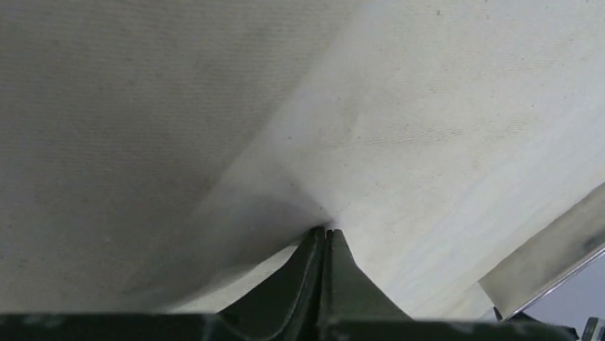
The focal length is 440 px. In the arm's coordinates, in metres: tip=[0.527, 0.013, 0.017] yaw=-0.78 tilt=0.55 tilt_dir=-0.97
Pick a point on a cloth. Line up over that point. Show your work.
Cloth: at (490, 81)
Spot straight below the gripper: (326, 233)
Gap right in the image ≈ 0.055 m
Gap up in the image ≈ 0.044 m
Image right, in the arm's axes = (cos(yaw), sin(yaw)) = (cos(-0.78), sin(-0.78)) = (0.711, -0.703)
Image up, in the arm's axes = (-sin(yaw), cos(yaw)) = (0.703, 0.711)
Move = gap right · image right + gap up · image up = 0.055 · (0.711, -0.703) + 0.044 · (0.703, 0.711) = (0.070, -0.007) m
New position = tip + move = (0.527, 0.013) + (0.070, -0.007) = (0.597, 0.006) m
Distance to move = √(0.070² + (-0.007)²) = 0.070 m
Lined up to begin with (within 0.02 m)? 0.070 ≥ 0.02, so no
